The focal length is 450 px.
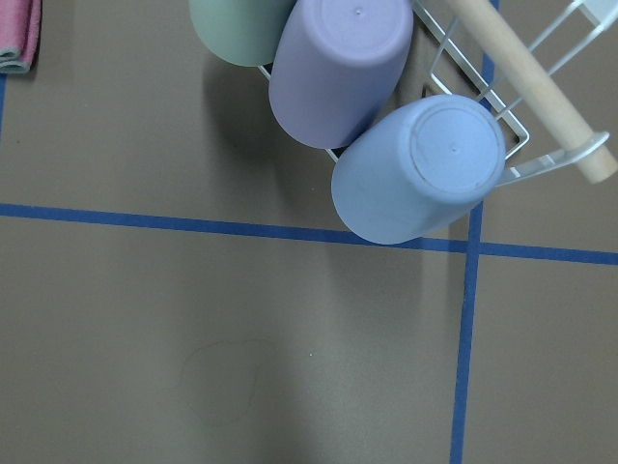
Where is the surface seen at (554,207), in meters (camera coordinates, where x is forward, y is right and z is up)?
(0.365, 0.202, 0.019)

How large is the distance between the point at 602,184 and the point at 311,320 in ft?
0.863

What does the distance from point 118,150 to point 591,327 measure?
0.412 m

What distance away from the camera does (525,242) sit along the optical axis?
366 mm

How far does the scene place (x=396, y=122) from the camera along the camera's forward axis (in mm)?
219

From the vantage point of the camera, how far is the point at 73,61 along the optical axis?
35.9 centimetres

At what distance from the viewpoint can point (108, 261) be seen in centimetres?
36.0

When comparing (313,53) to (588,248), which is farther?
(588,248)

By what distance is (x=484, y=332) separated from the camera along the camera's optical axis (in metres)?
0.365

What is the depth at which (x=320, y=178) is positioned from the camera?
0.358 meters

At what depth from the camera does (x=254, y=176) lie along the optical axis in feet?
1.176

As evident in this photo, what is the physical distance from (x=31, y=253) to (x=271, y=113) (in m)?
0.225

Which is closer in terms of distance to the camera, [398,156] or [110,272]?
[398,156]

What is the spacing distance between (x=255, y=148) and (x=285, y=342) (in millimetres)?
159

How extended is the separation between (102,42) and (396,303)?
1.041 feet

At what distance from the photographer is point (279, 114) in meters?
0.282

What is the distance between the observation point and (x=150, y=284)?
14.19 inches

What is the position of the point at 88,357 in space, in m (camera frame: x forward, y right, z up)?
(0.361, -0.179, -0.103)

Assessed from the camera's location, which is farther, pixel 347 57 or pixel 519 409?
pixel 519 409

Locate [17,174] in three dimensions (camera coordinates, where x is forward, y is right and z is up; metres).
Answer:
(0.360, -0.236, 0.045)

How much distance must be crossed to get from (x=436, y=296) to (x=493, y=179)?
0.171m
